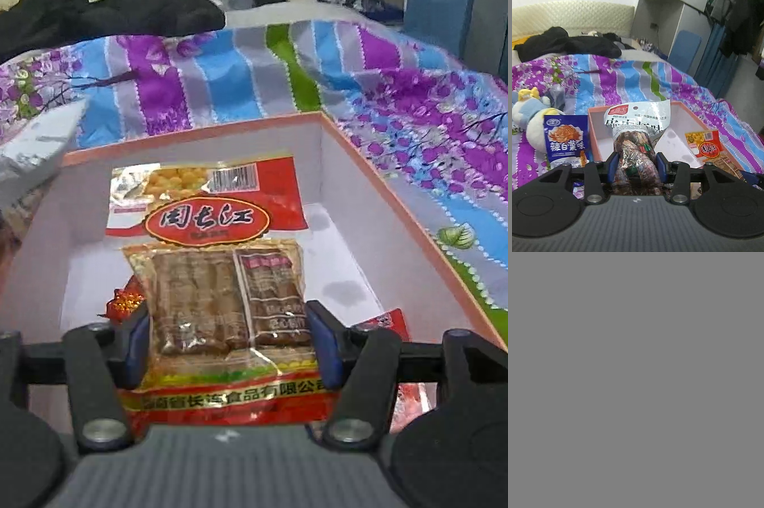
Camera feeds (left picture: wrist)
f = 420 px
(1) Please report the distance between the lens and pixel (248,265). (Unit: centimetres)
Solution: 15
(2) Please report the distance between the lens and the pink box @ (393,209). (Unit: centimetres)
Solution: 31
(3) Please report the distance between the lens and pixel (176,3). (Unit: centimetres)
Solution: 83
